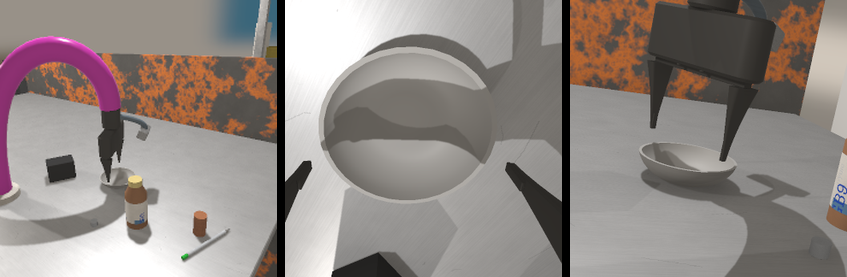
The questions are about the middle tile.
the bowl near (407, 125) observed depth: 16.2 cm
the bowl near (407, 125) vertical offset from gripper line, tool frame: 0.6 cm up
